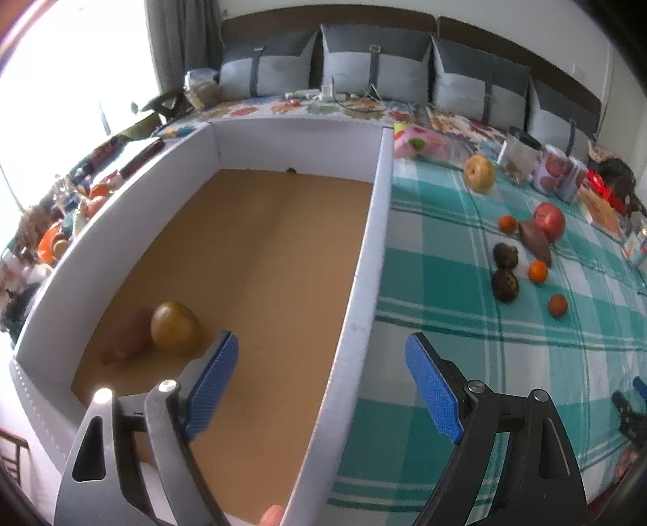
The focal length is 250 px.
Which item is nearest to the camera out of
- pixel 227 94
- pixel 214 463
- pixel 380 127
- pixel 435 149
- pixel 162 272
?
pixel 214 463

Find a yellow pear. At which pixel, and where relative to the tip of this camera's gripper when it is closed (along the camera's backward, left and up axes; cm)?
(480, 172), offset (-20.9, -27.3, 19.8)

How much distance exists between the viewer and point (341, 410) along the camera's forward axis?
3.87 inches

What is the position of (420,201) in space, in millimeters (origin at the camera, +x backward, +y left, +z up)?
(-347, -151, 100)

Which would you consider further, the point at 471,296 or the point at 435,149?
the point at 435,149

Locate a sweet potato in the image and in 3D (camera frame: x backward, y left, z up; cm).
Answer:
(123,334), at (-18.2, 19.3, -6.5)

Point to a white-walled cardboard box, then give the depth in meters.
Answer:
(366, 258), 0.150 meters

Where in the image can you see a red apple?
[548, 221]

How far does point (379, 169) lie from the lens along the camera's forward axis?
0.706 feet

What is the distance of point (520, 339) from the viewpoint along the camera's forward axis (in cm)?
20.5

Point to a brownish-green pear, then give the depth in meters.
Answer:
[174,326], 0.179 meters

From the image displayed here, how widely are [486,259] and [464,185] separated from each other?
183 millimetres

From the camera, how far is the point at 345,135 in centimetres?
31.4

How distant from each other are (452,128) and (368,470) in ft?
3.538

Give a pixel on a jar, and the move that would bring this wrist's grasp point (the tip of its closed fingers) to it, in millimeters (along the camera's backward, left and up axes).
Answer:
[520, 155], offset (-232, -425, 273)

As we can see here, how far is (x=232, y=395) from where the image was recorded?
0.184 m

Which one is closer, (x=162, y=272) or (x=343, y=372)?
(x=343, y=372)

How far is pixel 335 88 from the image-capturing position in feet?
3.194

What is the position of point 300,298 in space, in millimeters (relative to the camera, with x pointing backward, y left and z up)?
(-243, 20, -30)

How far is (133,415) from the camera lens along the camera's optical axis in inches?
2.08

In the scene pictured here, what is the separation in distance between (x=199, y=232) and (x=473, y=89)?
51.78 inches

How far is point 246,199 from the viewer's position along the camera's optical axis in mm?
347

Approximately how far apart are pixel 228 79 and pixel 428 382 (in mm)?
1532
